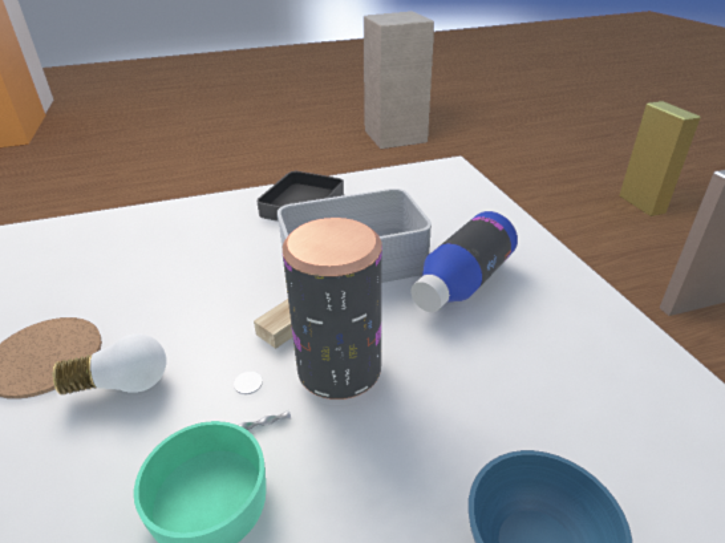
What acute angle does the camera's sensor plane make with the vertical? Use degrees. 36 deg
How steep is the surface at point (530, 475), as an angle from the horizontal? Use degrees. 64 deg
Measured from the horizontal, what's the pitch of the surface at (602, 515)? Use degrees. 69 deg
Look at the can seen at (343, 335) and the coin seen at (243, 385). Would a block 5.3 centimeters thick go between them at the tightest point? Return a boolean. False
